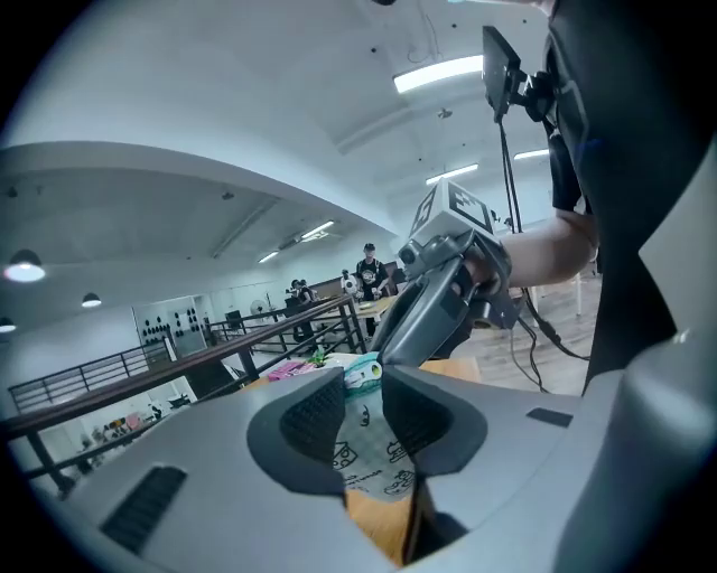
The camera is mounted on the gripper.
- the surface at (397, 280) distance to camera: 5.06 m
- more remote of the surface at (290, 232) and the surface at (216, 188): The surface at (290, 232)
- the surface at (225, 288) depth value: 4.60 m
